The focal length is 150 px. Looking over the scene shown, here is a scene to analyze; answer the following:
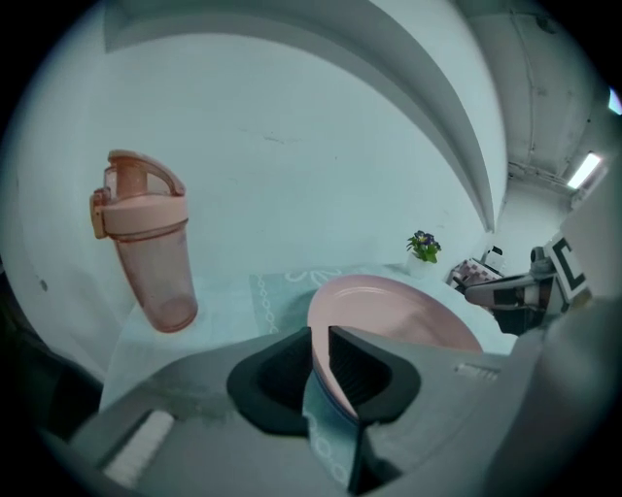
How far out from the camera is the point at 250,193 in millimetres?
323

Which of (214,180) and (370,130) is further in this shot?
(370,130)

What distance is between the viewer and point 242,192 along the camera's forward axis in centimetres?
31.5

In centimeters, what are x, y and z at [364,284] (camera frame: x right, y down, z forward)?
(8.1, 5.5, 23.2)

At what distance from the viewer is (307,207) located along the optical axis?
39.6 cm

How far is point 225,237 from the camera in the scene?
336 mm

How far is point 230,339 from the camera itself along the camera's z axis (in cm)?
14.5

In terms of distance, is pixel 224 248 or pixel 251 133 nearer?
pixel 251 133

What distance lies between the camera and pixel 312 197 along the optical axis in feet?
1.282

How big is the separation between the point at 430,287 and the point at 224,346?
0.514m

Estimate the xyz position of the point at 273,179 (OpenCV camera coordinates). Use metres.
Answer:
(-0.105, -0.179, 0.331)

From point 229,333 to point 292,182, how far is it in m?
0.348

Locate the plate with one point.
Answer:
[389, 311]

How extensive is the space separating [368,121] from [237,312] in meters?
0.586

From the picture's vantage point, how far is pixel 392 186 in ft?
1.619

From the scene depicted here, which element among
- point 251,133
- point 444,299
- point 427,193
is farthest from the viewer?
point 427,193

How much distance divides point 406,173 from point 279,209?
52.3cm

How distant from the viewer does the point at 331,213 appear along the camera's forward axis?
435mm
